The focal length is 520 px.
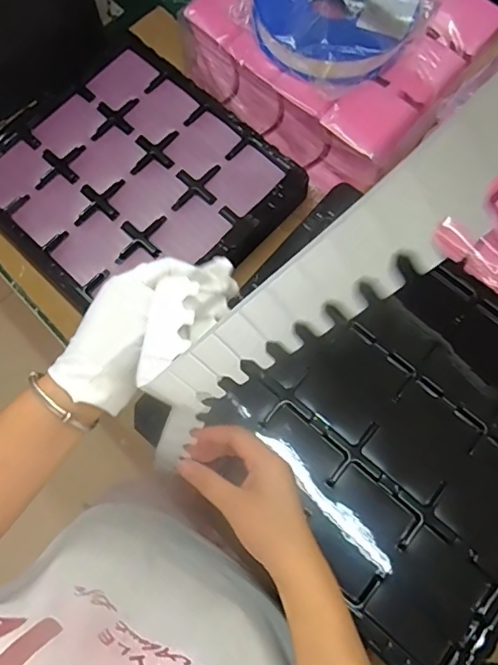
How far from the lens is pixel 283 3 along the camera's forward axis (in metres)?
0.62

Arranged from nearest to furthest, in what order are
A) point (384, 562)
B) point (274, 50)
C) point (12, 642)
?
point (12, 642)
point (384, 562)
point (274, 50)

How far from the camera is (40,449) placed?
36.6 centimetres

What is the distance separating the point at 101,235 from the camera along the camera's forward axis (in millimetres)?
679

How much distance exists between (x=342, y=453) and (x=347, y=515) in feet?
0.18

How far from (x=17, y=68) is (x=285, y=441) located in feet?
2.30

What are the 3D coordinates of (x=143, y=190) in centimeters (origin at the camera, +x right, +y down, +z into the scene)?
(-14.2, -19.3, 69.1)

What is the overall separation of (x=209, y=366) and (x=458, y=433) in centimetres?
34.4

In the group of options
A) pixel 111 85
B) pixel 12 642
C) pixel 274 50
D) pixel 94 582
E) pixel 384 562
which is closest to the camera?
pixel 12 642

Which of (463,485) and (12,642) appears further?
(463,485)

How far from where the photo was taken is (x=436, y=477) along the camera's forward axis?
0.49 m

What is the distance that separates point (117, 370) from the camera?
360 millimetres

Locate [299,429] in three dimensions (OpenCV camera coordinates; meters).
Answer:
(0.048, 0.093, 0.502)

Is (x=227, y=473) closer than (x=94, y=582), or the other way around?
(x=94, y=582)

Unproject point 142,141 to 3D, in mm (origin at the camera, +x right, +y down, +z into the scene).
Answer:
(-148, -264, 705)

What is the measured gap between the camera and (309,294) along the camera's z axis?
201 millimetres

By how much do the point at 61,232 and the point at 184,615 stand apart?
501 millimetres

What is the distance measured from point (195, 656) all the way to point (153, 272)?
0.794 ft

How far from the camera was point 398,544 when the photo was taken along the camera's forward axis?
0.48 m

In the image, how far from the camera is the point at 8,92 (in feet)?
2.61

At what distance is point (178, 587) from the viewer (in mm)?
391

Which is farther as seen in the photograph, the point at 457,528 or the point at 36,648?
the point at 457,528

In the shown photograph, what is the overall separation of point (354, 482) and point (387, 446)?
4.6cm
